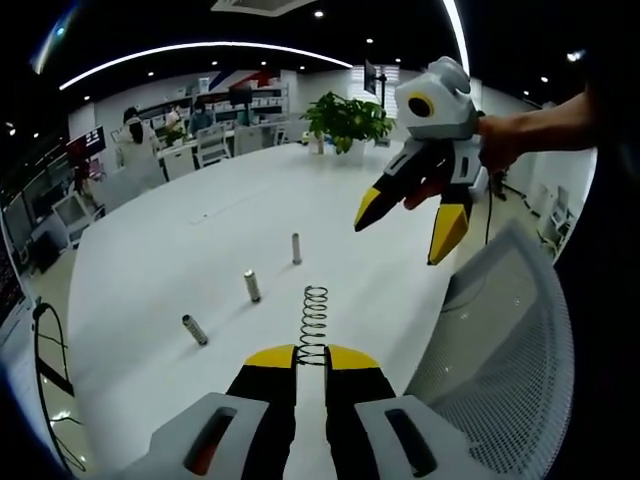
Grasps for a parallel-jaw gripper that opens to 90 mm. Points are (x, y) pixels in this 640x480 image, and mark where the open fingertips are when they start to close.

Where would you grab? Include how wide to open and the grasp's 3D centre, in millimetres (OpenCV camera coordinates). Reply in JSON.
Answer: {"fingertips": [[241, 293], [264, 283]], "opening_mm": 36, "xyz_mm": [-89, 57, 292]}

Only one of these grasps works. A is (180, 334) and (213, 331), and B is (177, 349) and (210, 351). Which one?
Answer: A

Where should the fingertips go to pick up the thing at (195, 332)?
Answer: [[186, 340], [207, 323]]

